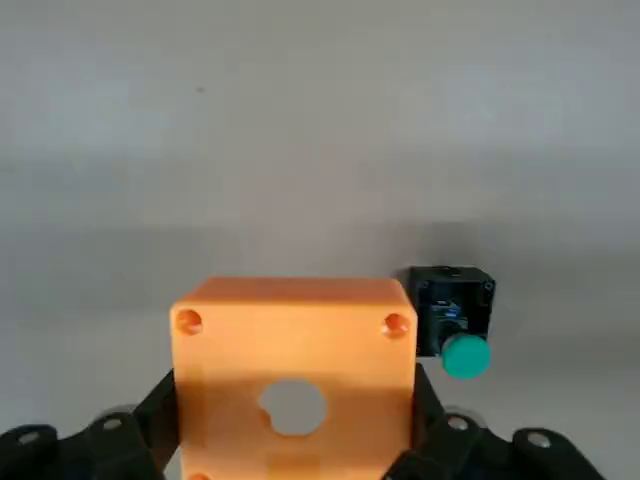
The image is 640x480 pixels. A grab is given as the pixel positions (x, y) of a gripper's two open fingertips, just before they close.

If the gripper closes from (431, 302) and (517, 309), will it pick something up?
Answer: No

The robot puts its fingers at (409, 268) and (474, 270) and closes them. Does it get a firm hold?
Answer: No

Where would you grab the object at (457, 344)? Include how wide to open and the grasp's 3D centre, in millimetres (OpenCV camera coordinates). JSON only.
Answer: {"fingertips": [[424, 361], [483, 320]], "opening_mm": 59, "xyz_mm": [110, 80, 322]}

